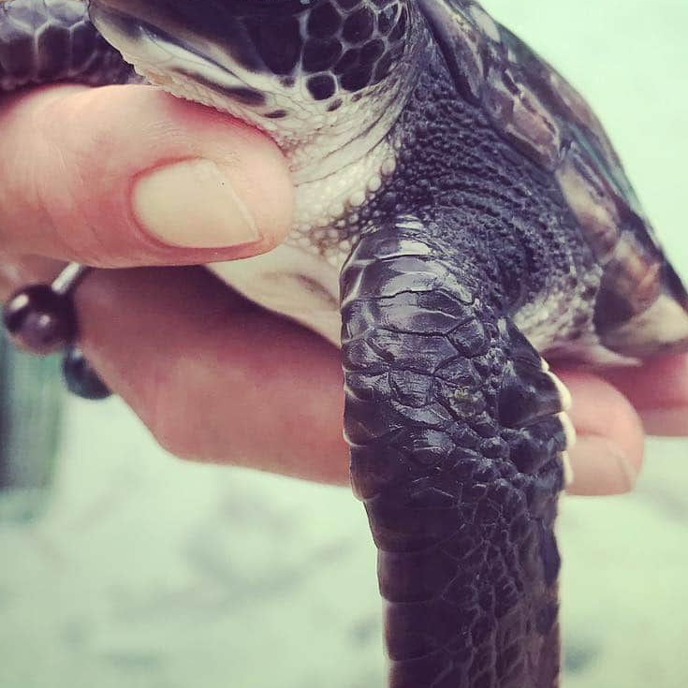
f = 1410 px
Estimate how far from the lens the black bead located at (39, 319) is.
around 7.1 inches

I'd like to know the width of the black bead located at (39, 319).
around 0.4 inches

